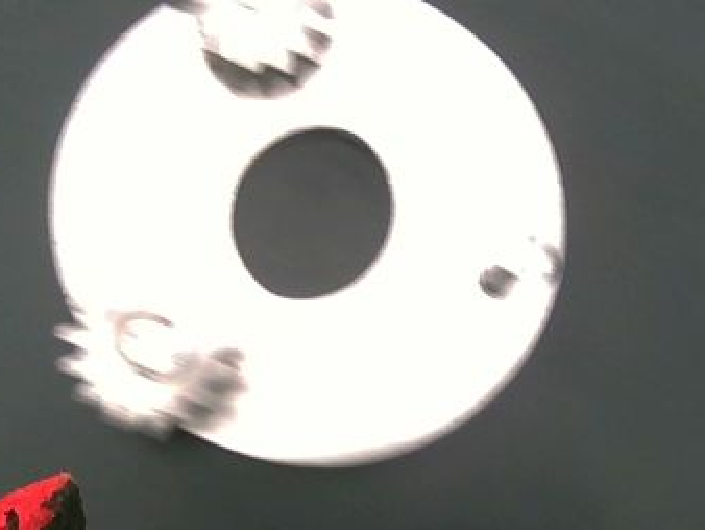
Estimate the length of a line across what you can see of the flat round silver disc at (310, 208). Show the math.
True span ≈ 14.3 cm
Edges: (136, 25), (490, 397)
Span in pixels = √((490 - 136)² + (397 - 25)²) = 514 px
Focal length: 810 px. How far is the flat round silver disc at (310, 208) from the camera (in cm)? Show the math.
Distance from the camera = focal length × true span / span in pixels = 810 × 14.3 / 514 = 22.5 cm
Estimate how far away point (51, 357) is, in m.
0.221
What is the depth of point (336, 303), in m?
0.222
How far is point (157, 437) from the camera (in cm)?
22.2
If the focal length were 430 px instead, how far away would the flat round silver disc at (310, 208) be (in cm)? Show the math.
Distance from the camera = focal length × true span / span in pixels = 430 × 14.3 / 514 = 12.0 cm
